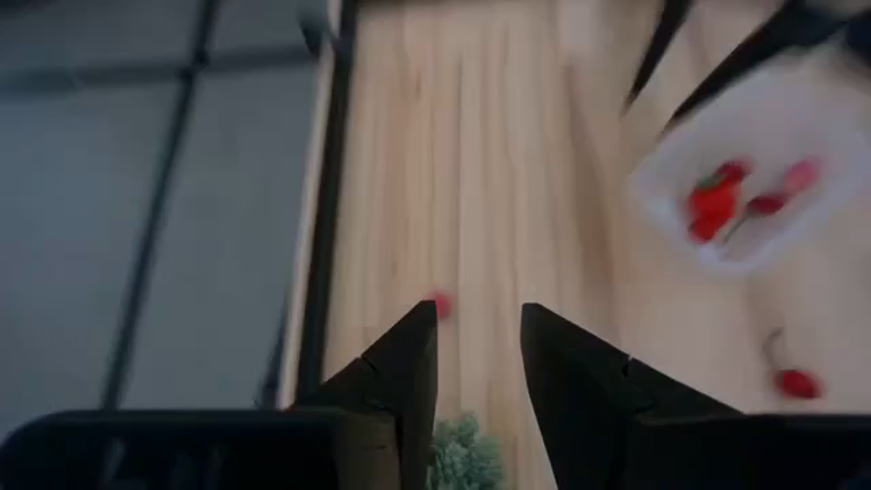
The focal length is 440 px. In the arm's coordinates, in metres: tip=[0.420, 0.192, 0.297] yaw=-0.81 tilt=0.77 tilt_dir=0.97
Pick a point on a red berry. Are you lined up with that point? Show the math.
Red berry: at (796, 383)
Spot straight below the gripper: (521, 404)
Gap right in the image ~ 0.218 m
Gap up in the image ~ 0.010 m
Image right, in the arm's axes = (cos(yaw), sin(yaw)) = (cos(-0.81), sin(-0.81)) = (0.689, -0.724)
Image up, in the arm's axes = (-sin(yaw), cos(yaw)) = (0.724, 0.689)
Move = gap right * image right + gap up * image up = 0.218 * (0.689, -0.724) + 0.010 * (0.724, 0.689) = (0.157, -0.151) m
Goal = tip + move = (0.420, 0.192) + (0.157, -0.151) = (0.577, 0.041) m
Length of the move = sqrt(0.157**2 + (-0.151)**2) = 0.218 m
Lined up (within 0.02 m)? 0.218 >= 0.02, so no
